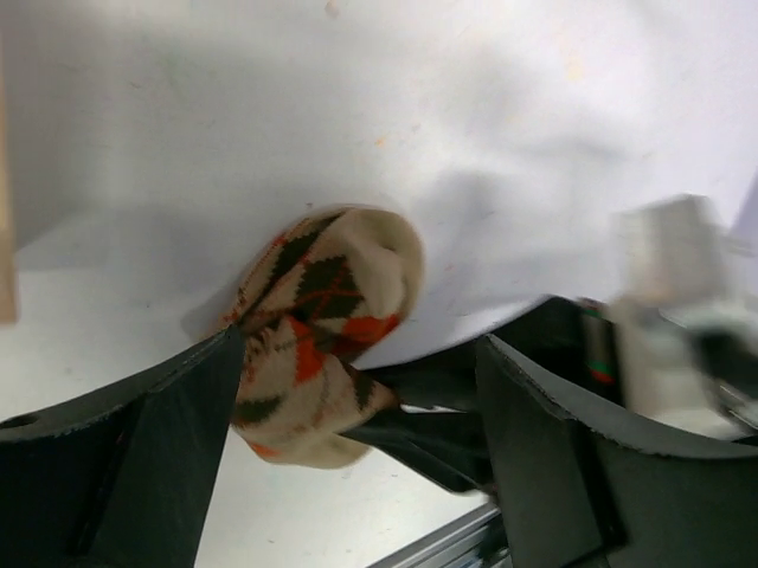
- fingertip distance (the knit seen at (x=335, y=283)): 5.5 centimetres
